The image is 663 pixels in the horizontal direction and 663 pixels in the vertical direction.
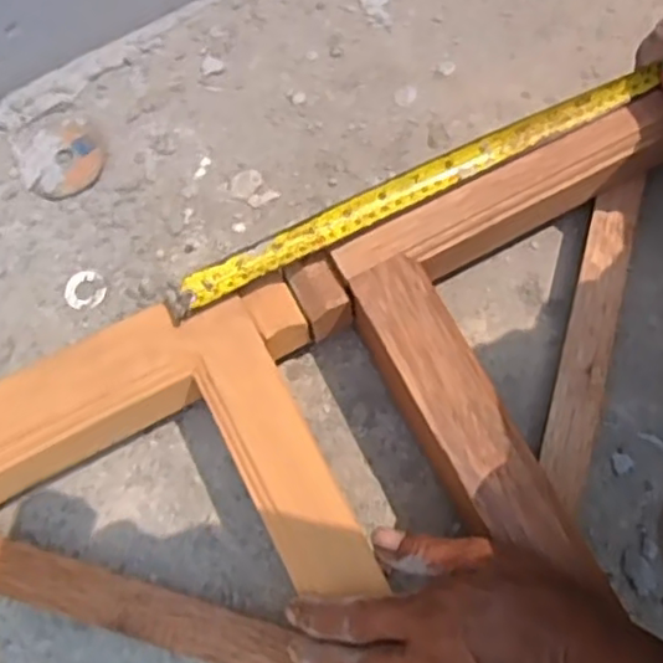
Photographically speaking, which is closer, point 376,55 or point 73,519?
point 73,519

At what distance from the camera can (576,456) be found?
0.518 m

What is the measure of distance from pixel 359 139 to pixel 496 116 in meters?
0.119

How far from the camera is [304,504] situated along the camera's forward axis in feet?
1.489

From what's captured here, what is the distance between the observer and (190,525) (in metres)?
0.559

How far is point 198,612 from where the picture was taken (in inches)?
19.89

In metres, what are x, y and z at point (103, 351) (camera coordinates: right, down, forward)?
(-0.139, 0.011, 0.484)

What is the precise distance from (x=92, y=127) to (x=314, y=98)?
185mm

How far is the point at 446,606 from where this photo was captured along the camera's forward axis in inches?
15.74

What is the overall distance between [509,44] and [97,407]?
0.459m

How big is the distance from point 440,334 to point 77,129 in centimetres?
36.0

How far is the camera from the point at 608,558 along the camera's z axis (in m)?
0.541

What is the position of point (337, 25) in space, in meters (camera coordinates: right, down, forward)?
(0.007, -0.272, 0.659)

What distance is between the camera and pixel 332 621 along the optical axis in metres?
0.421

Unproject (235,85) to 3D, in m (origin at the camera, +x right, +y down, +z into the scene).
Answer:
(-0.081, -0.214, 0.650)

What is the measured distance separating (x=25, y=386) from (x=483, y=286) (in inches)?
13.16

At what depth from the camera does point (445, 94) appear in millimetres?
640

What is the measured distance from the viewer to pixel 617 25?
25.75 inches

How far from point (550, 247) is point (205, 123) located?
306mm
